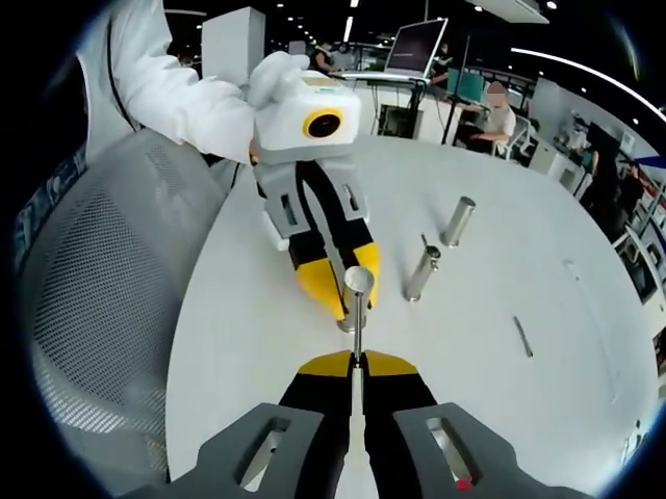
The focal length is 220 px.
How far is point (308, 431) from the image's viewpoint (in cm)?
4.5

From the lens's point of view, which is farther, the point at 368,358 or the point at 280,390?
the point at 280,390

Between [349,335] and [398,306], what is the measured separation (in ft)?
0.18

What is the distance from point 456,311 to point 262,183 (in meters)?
0.21

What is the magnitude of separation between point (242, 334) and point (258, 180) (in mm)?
127

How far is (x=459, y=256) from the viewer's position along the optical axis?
0.802ft

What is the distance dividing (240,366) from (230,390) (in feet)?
0.08

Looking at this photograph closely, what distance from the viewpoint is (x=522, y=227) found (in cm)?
30.5

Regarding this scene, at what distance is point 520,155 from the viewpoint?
219.7 centimetres

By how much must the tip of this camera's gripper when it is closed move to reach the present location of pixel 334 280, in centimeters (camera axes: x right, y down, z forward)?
(-1.2, -4.5, 2.3)

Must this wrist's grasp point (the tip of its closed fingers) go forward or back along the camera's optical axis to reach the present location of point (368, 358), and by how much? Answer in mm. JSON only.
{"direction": "back", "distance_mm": 24}

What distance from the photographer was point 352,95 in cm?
11.6

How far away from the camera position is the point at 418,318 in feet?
0.62

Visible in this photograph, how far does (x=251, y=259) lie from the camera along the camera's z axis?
22.2 cm

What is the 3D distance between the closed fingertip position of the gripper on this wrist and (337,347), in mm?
45

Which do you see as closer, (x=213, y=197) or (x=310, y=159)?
(x=310, y=159)

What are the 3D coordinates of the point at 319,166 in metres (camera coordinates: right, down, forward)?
(-0.021, -0.073, 0.173)

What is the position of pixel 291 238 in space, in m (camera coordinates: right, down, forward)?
(-0.036, -0.011, 0.146)

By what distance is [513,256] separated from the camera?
0.25 meters

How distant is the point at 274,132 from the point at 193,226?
206mm

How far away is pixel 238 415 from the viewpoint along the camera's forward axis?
0.12 meters

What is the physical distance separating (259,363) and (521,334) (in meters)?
0.26

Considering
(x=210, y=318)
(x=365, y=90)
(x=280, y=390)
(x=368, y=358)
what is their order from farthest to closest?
1. (x=365, y=90)
2. (x=210, y=318)
3. (x=280, y=390)
4. (x=368, y=358)

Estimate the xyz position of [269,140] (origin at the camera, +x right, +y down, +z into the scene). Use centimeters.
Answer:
(-5.1, -7.6, 12.7)

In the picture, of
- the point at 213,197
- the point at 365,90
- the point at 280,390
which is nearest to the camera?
the point at 280,390

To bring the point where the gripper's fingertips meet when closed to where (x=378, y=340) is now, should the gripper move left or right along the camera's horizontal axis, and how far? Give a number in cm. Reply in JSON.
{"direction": "right", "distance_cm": 2.3}

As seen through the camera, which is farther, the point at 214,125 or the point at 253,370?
the point at 214,125
